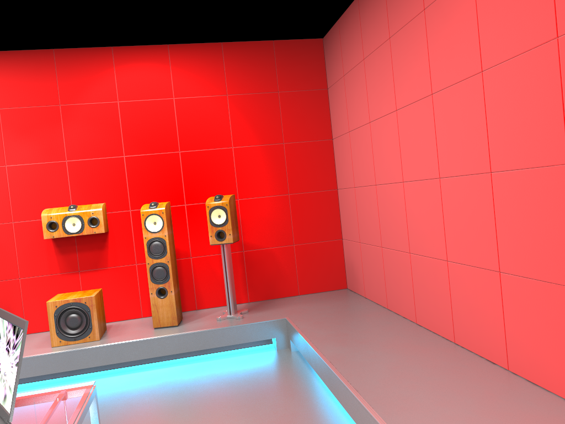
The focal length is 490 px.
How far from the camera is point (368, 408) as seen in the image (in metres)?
2.20

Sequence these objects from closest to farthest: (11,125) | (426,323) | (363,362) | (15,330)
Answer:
(15,330), (363,362), (426,323), (11,125)

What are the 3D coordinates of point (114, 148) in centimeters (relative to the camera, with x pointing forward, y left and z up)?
(446, 153, 58)

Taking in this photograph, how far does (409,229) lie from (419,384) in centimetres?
125

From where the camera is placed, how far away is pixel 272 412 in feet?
9.29

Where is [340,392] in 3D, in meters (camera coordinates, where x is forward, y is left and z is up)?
(2.60, -0.31, -0.96)

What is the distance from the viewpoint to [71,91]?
439 cm

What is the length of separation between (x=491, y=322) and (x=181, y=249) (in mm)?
2889

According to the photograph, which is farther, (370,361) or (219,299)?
(219,299)

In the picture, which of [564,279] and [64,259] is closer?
[564,279]

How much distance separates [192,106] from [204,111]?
0.12 meters

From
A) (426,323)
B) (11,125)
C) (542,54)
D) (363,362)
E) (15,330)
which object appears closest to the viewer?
(15,330)

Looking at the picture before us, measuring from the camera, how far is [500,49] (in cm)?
227

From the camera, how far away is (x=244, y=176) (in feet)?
15.4

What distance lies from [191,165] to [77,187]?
1.03 m

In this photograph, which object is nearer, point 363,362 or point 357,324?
point 363,362

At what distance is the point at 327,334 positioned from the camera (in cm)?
340

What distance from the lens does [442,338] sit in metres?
3.07

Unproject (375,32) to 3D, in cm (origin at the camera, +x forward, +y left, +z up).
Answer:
(360, -68, 132)

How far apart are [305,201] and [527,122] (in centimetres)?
282

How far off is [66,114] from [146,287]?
5.64 feet

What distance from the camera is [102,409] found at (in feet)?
10.3

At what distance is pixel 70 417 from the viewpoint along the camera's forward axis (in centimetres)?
135
